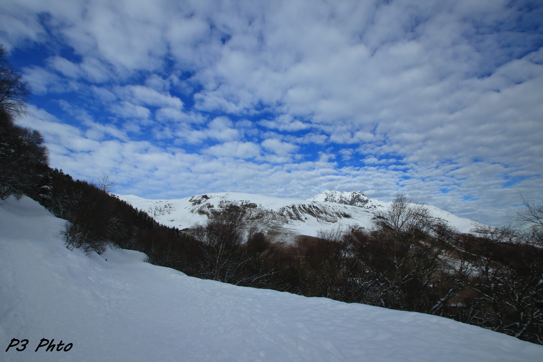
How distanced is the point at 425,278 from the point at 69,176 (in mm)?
68996

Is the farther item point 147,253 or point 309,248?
point 147,253

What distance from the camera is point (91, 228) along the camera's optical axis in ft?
72.5

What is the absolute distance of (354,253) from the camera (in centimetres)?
2664

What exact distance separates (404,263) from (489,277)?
20.9 ft

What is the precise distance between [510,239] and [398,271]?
9.27m

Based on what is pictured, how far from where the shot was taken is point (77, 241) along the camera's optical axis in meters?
20.5

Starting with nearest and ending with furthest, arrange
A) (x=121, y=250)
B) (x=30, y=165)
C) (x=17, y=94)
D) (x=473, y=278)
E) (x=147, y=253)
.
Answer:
(x=17, y=94) → (x=473, y=278) → (x=30, y=165) → (x=121, y=250) → (x=147, y=253)

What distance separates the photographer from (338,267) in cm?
2623

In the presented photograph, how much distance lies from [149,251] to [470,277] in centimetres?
5602

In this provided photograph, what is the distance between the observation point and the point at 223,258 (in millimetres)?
26453

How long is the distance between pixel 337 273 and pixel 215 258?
654 inches

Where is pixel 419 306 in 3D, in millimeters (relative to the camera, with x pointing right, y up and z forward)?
(13880, -11773, 18219)

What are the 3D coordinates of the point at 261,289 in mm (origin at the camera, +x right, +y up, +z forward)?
(-613, -6880, 12258)

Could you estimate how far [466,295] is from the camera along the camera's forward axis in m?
18.7

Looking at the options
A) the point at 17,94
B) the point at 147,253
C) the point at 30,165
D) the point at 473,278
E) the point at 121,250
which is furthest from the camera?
the point at 147,253

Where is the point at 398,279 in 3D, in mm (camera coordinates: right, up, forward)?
(12391, -9561, 18875)

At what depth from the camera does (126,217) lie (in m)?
46.4

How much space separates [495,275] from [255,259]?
89.0 ft

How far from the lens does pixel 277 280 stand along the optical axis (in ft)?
107

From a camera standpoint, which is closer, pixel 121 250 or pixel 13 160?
pixel 13 160

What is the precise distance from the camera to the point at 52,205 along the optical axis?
29.5m
